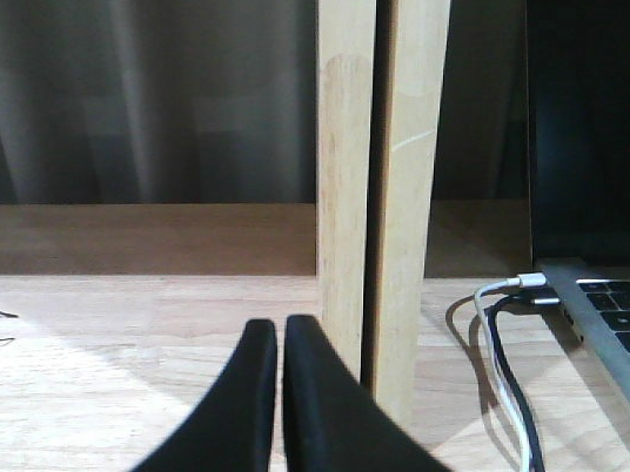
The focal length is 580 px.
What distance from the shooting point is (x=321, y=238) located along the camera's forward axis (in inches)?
9.02

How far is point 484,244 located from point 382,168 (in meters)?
0.290

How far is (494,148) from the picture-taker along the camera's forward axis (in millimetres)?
589

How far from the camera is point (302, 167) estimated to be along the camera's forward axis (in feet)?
2.038

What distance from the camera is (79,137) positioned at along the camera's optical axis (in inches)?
23.73

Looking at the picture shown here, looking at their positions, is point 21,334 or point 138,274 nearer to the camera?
point 21,334

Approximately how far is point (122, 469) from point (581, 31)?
41.5cm

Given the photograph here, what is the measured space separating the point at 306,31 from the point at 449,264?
0.877 ft

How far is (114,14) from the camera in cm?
54.1

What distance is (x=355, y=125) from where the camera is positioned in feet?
0.657

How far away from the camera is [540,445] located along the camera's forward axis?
0.305m

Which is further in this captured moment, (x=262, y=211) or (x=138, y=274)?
(x=262, y=211)

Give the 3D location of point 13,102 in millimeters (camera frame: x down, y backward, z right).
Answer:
(-138, -581, -311)

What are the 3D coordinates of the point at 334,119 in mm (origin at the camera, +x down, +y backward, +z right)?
(-40, -199, 7)

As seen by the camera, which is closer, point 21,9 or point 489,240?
point 489,240

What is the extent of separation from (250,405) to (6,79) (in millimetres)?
601

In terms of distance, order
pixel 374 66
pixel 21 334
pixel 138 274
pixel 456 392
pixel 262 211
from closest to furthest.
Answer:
pixel 374 66 < pixel 456 392 < pixel 21 334 < pixel 138 274 < pixel 262 211

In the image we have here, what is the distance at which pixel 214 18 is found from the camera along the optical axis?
0.550 metres

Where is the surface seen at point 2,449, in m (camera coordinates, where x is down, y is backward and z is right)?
(0.108, -0.293, -0.158)

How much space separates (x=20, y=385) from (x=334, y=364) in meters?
0.297

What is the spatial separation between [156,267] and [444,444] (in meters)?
0.245

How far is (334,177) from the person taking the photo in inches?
8.25

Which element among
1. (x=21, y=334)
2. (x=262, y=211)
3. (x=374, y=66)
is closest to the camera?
(x=374, y=66)
